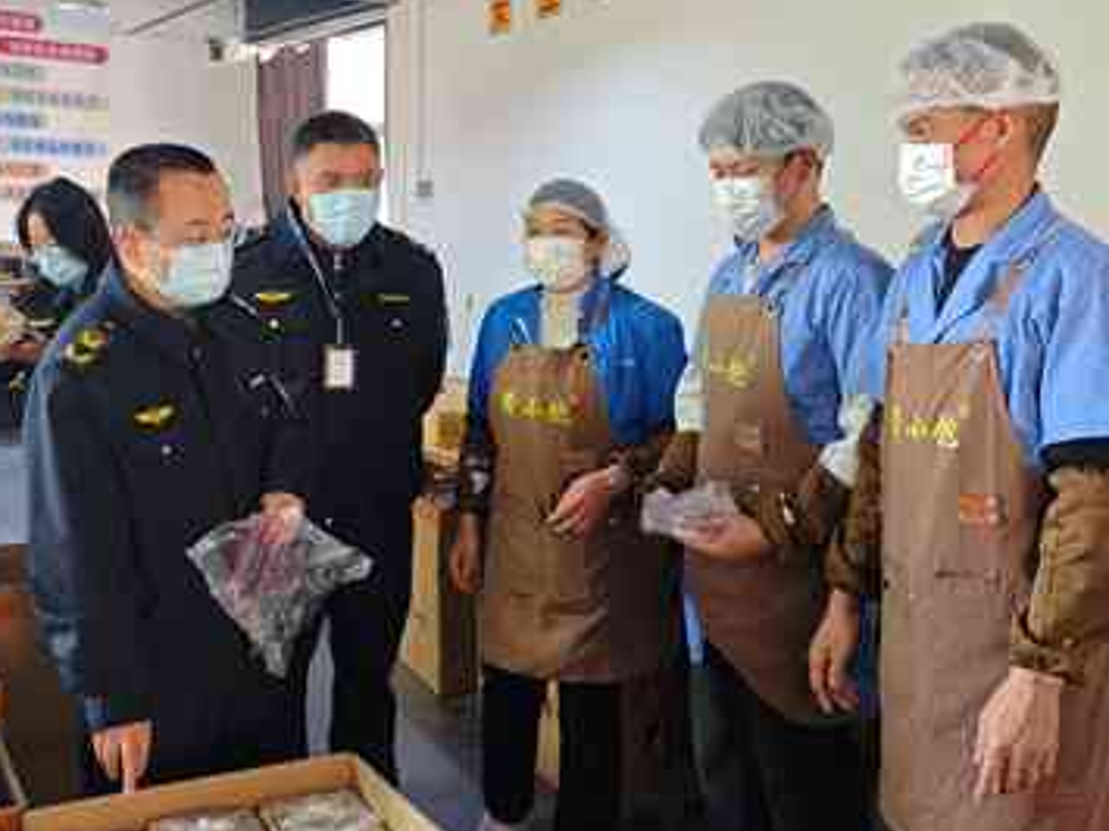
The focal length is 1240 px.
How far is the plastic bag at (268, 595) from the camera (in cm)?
192.0
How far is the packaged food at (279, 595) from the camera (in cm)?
192.0
